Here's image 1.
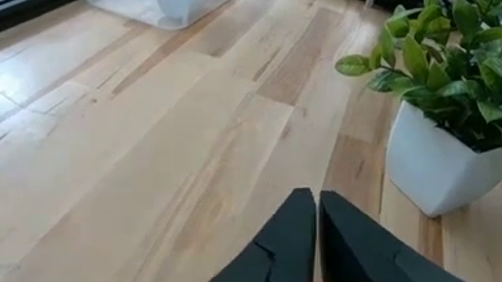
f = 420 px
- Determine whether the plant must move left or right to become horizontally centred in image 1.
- Left
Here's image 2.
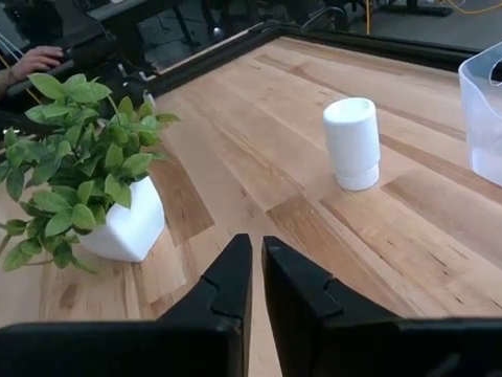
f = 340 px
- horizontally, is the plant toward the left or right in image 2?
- Left
